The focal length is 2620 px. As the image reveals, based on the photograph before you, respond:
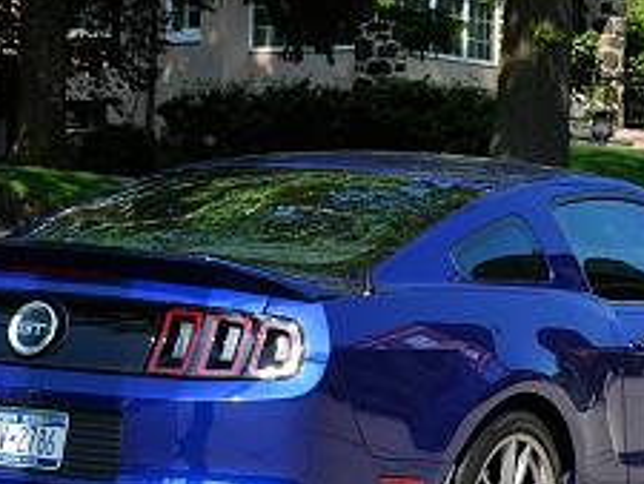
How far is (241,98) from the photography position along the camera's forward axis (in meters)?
37.9

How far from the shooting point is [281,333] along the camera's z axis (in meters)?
8.10

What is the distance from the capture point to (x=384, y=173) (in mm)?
9547

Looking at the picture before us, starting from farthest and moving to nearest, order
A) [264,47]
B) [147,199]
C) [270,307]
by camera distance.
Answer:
[264,47] → [147,199] → [270,307]

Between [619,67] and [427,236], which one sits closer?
[427,236]

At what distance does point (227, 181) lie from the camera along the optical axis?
967 centimetres

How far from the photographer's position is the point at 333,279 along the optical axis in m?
8.35

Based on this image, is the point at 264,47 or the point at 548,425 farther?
the point at 264,47

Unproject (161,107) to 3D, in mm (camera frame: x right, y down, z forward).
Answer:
(-2337, -1966, 38750)

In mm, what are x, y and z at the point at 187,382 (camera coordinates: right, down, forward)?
(-414, 433, 8131)

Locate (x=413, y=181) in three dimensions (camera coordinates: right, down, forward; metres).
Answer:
(0.33, -0.22, 9.41)

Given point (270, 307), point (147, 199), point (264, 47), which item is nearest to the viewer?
point (270, 307)

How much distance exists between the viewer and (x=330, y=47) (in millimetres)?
31584

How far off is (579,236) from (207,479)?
2118 mm

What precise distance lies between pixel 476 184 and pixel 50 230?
59.6 inches

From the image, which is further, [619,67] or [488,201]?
[619,67]

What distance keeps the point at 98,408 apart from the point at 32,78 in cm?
2296

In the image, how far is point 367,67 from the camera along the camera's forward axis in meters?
40.7

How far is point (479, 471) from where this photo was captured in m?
8.59

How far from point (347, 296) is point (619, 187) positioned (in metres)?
2.07

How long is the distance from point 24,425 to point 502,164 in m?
2.47

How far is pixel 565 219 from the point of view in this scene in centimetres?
955

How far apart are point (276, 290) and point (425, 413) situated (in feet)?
2.12
